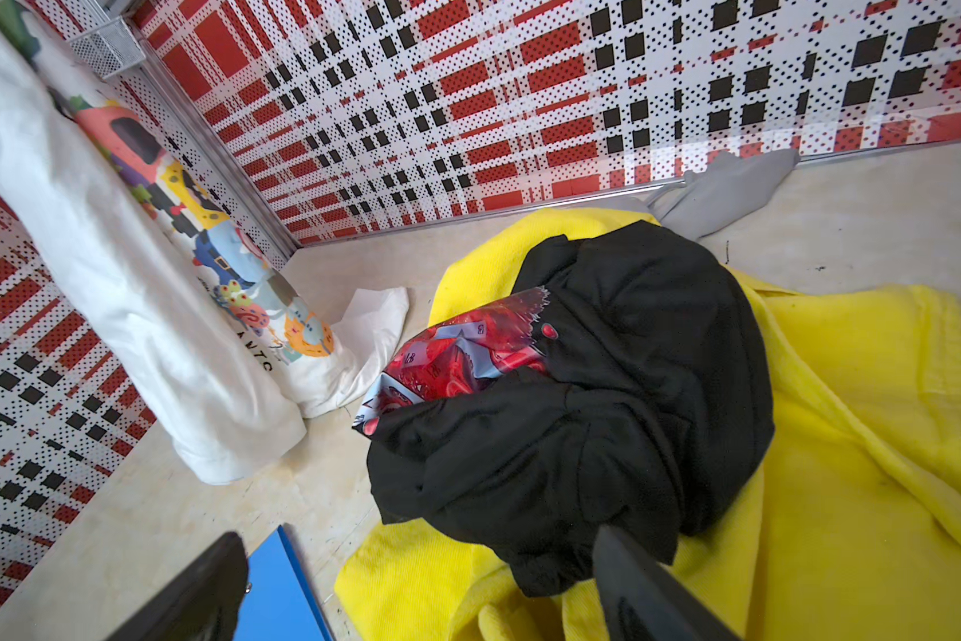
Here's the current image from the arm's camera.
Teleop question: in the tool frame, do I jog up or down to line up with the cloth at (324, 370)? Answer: Shift down.
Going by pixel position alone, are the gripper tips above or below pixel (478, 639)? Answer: The gripper tips appear above pixel (478, 639) in the shot.
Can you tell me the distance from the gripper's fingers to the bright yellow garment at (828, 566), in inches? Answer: About 7.4in from the bright yellow garment at (828, 566).
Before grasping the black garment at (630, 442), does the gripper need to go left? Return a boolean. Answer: False
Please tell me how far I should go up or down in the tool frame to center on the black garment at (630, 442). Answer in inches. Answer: It's 1.4in down in the gripper's frame.
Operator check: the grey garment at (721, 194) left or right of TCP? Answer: The grey garment at (721, 194)? right.
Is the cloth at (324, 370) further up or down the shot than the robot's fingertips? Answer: In the shot, the cloth at (324, 370) appears further up.
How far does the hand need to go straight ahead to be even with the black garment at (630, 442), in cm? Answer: Something like 7.8cm.
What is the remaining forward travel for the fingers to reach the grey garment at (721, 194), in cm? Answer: Estimated 33.3cm.
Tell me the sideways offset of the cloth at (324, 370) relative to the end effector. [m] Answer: Approximately 0.111m left.
